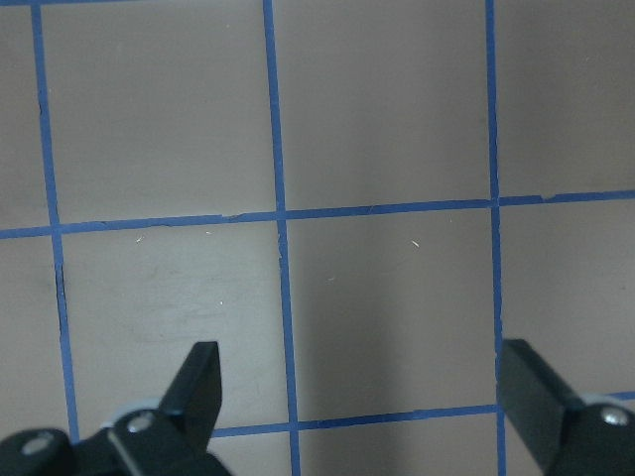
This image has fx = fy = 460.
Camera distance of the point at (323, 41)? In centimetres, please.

50.0cm.

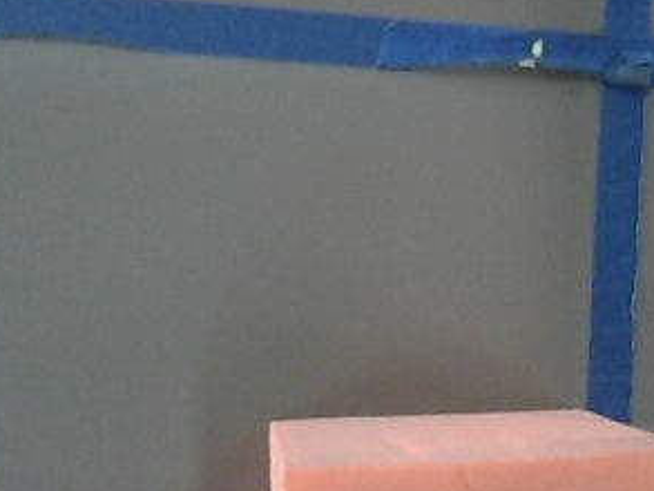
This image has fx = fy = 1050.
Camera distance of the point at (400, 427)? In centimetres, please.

18.7cm.

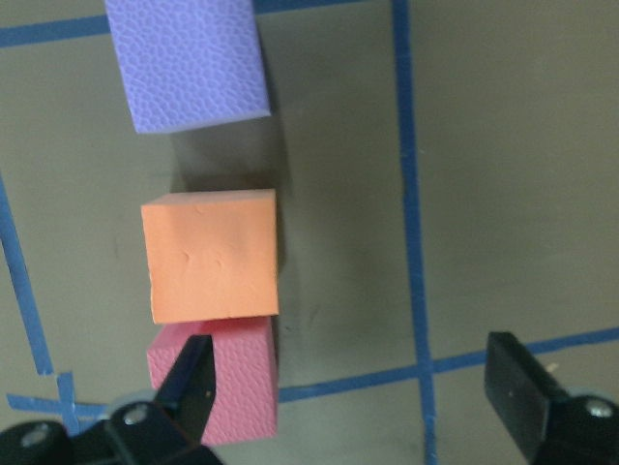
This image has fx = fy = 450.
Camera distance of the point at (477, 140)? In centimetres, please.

27.7cm.

